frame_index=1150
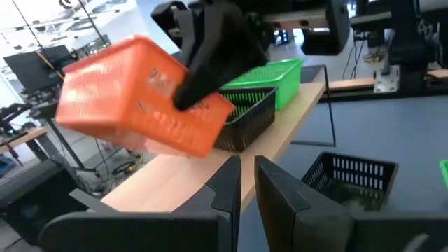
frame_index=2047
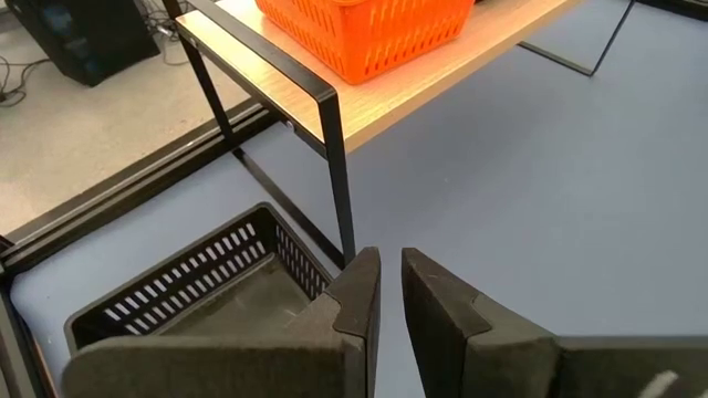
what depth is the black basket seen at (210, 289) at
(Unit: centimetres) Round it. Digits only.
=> 29
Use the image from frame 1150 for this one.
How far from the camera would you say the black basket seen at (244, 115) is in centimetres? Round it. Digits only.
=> 29
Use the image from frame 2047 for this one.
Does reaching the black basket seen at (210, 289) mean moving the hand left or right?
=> left
